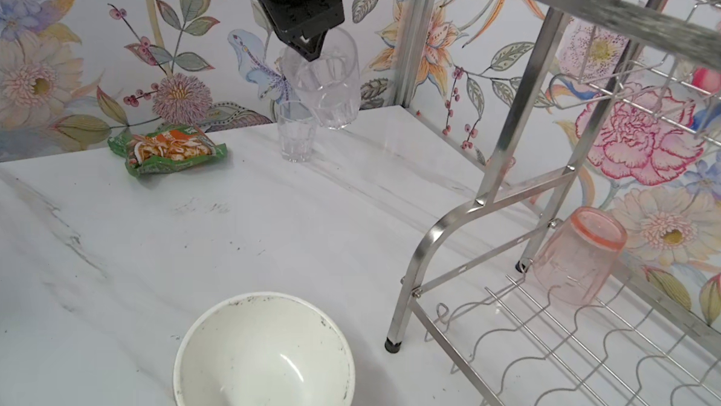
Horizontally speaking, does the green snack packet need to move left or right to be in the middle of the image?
right

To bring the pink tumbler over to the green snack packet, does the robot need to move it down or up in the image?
up

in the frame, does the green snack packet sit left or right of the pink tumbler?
left

